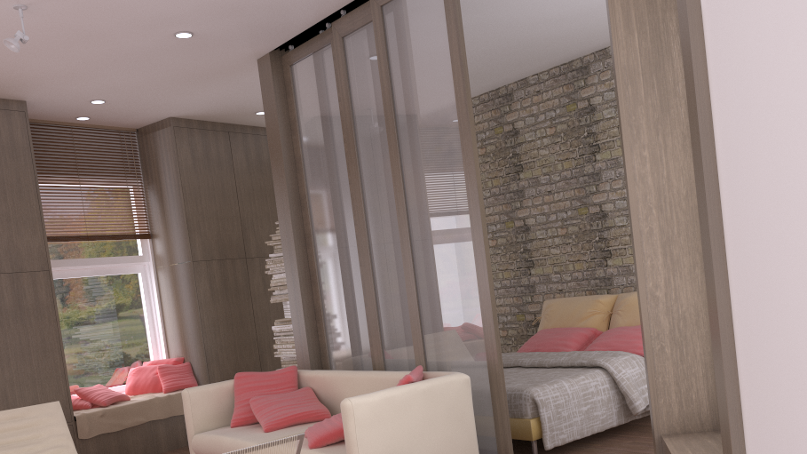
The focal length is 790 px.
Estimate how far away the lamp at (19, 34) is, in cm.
470.0
